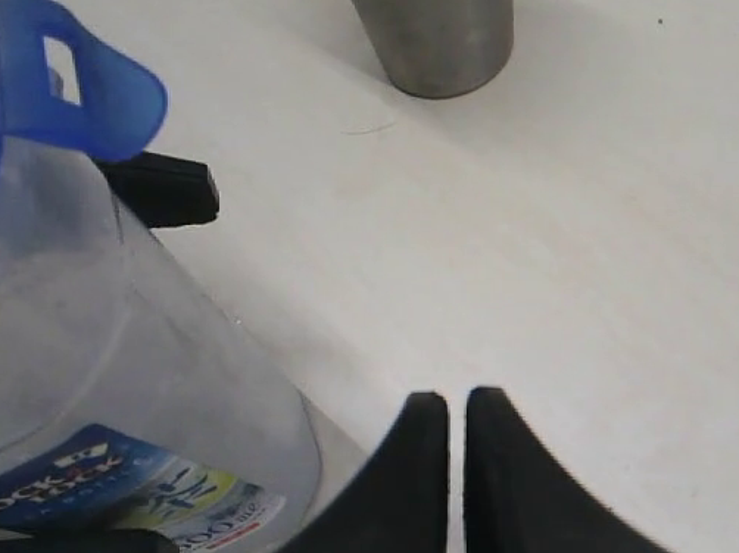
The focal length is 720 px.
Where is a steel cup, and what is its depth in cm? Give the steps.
Location: (429, 16)
Opposite edges: (362, 25), (513, 25)
Apparent size = 513 - 362 = 151 px
Actual size ≈ 6.2 cm
Distance from the camera = focal length · actual size / apparent size = 720 · 6.2 / 151 = 29.6 cm
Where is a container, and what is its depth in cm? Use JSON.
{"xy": [109, 393], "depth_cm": 13.7}
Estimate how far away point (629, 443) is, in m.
0.230
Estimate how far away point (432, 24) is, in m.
0.274
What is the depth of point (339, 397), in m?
0.255
